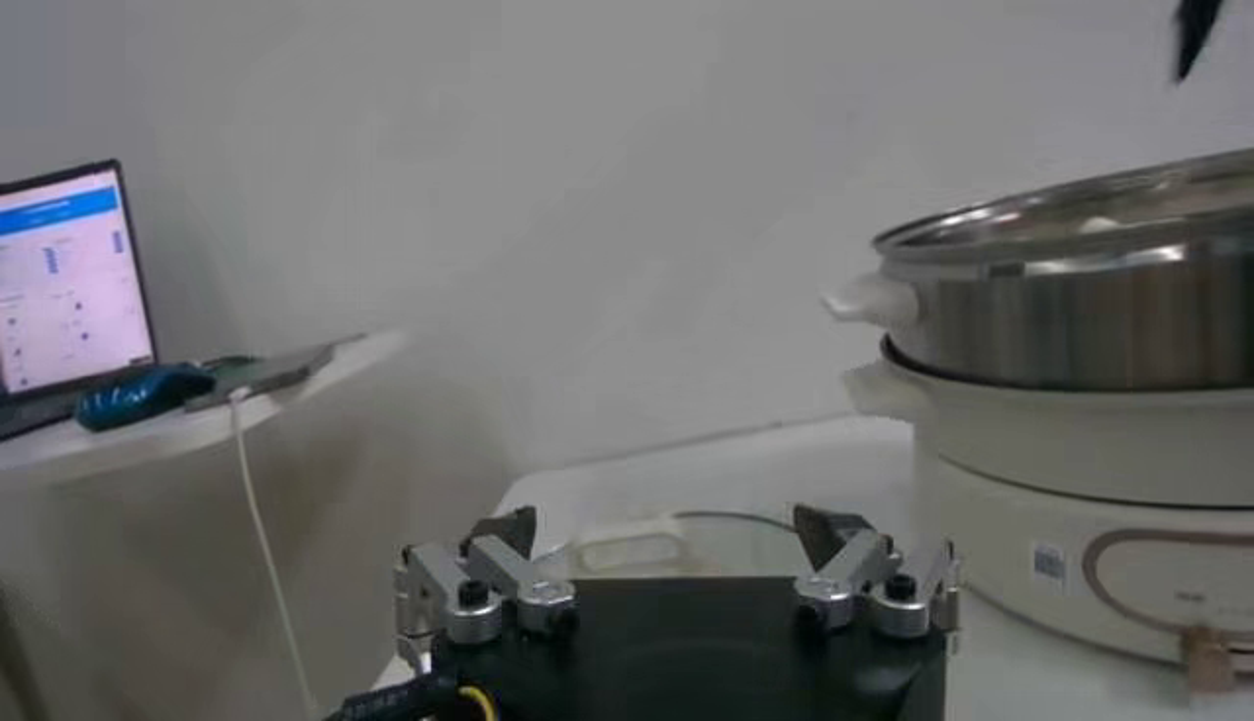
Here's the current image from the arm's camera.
| the pot at pixel (1072, 287) / the laptop at pixel (75, 330) distance | 93.6 centimeters |
| true width of the handle at pixel (876, 300) | 5.2 centimeters |
| camera range to the handle at pixel (876, 300) | 37.2 centimeters |
| farther one between the laptop and the pot at pixel (1072, 287) | the laptop |
